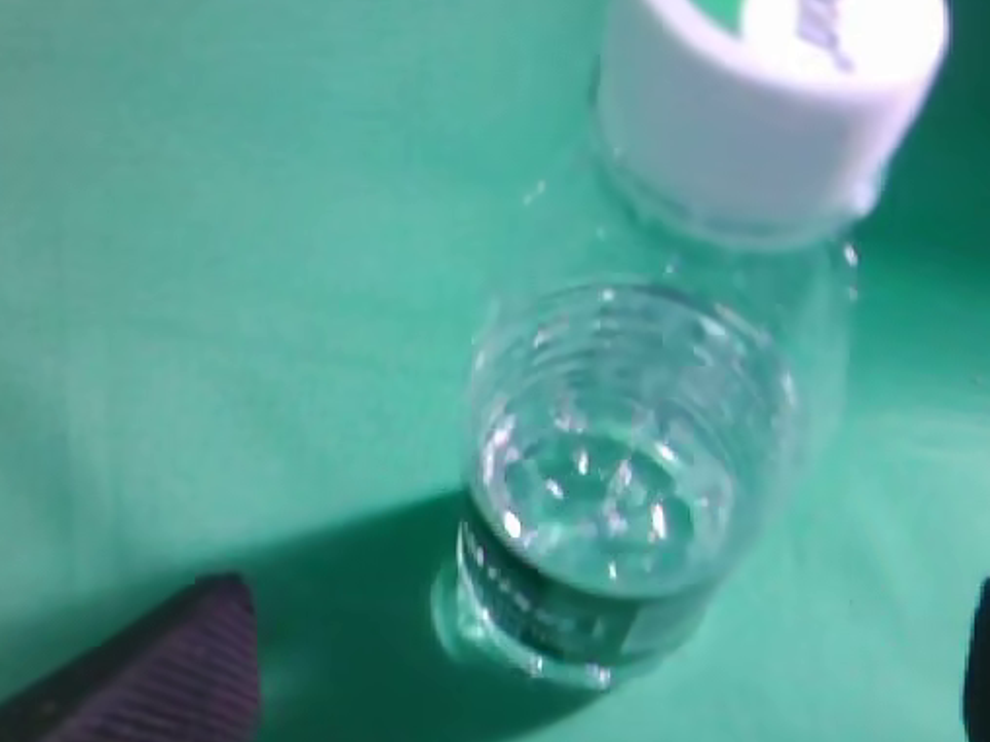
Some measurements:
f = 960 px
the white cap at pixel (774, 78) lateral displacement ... Right by 0.5 in.
